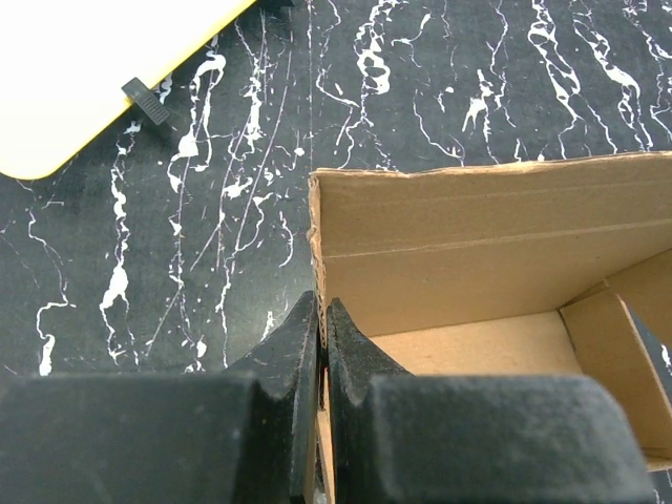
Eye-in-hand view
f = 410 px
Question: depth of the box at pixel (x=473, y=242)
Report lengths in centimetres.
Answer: 15.6 cm

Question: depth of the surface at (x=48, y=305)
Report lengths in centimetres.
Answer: 25.5 cm

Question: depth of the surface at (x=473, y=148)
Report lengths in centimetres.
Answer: 31.7 cm

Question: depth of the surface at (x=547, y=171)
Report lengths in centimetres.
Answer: 11.9 cm

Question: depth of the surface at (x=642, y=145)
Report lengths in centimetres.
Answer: 33.4 cm

